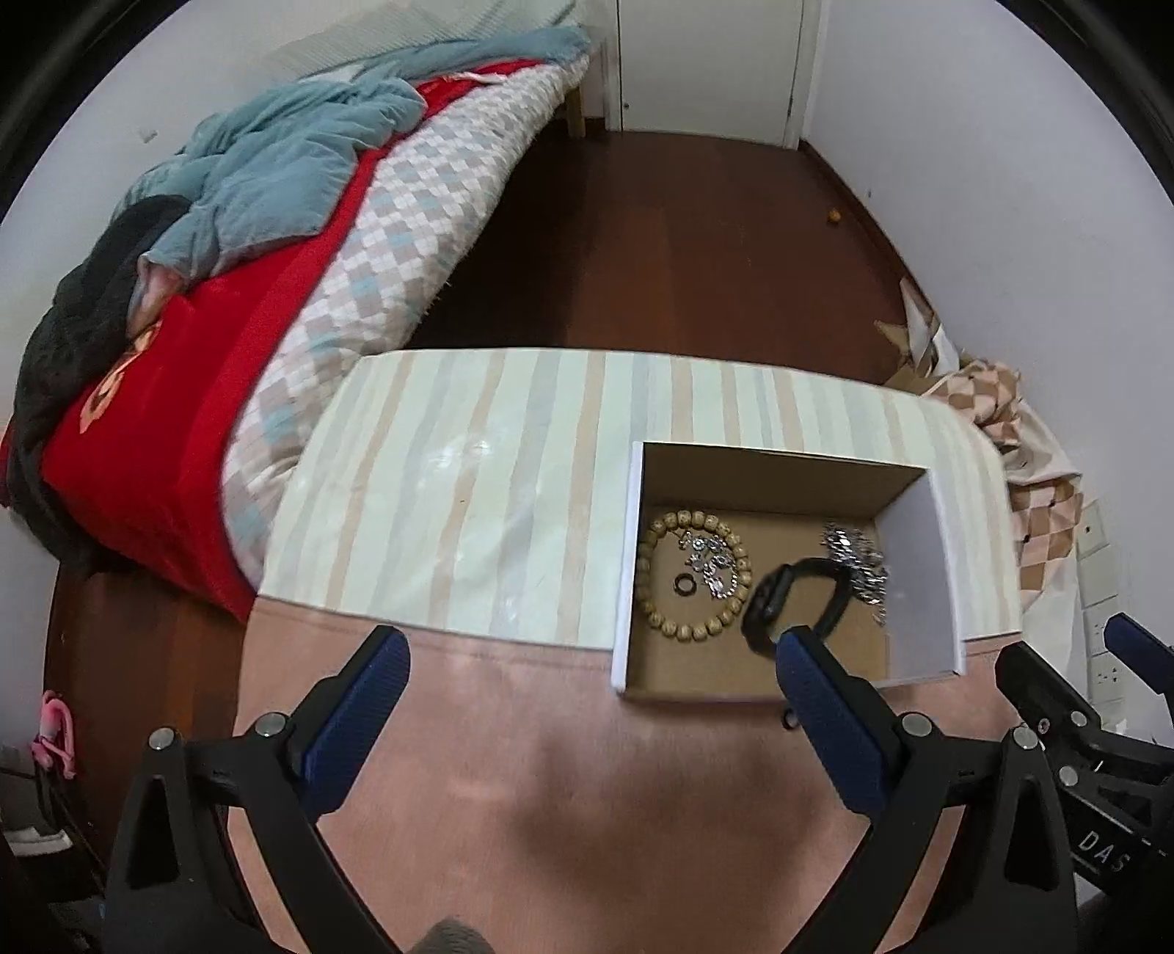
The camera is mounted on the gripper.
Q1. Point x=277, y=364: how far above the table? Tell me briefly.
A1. Its height is 3.6 centimeters.

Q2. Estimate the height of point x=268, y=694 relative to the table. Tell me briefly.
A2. Its height is 0.0 centimeters.

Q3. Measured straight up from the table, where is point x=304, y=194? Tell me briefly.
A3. It's 9.4 centimeters up.

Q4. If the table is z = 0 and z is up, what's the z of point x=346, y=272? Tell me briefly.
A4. It's 2.4 centimeters up.

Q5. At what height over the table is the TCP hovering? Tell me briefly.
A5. The tips are 12.8 centimeters up.

